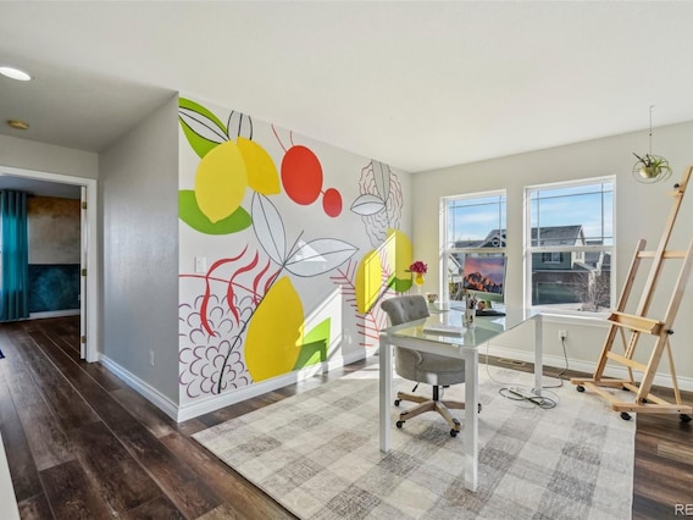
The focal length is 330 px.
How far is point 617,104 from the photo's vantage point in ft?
8.78

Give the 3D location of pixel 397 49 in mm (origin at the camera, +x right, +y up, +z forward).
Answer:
(319, 1305, 2057)

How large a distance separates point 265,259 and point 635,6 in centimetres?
301

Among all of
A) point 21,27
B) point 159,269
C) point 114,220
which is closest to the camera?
point 21,27

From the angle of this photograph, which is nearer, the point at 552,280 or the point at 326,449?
the point at 326,449

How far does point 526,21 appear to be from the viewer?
1.77 metres

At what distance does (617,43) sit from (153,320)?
12.9ft

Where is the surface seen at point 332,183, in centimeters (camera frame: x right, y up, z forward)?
(-15, 87, 384)

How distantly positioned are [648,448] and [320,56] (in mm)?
3327

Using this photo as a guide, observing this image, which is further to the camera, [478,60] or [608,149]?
[608,149]

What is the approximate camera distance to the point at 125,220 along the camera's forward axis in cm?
352

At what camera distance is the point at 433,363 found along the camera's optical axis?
7.80 feet

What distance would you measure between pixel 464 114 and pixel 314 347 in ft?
8.97

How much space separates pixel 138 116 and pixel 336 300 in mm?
2621

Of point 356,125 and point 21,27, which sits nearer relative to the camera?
point 21,27

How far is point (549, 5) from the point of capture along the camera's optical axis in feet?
5.43

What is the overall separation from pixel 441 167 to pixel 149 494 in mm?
4543

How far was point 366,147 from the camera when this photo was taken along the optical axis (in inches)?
154

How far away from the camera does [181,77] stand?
2.47 metres

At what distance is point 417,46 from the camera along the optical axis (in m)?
2.02

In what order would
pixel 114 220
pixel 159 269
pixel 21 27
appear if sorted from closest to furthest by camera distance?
pixel 21 27 → pixel 159 269 → pixel 114 220

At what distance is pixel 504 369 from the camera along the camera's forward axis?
3.66 meters

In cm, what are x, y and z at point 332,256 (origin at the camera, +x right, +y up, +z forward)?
(-15, 3, 383)
